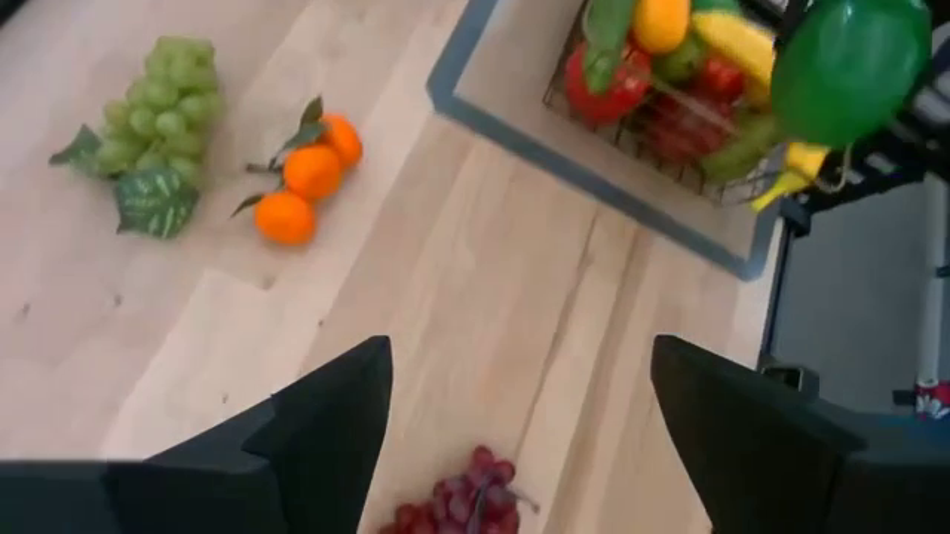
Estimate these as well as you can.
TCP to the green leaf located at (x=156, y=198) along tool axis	0.221 m
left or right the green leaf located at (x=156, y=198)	left
